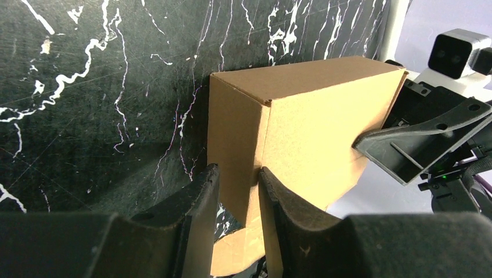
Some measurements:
**Does the extended centerline of the gripper come within 20 mm of the box at pixel (291, 111)?**
No.

**Would the box at pixel (291, 111) remain out ahead of the end effector after it moves 40 mm forward?**
No.

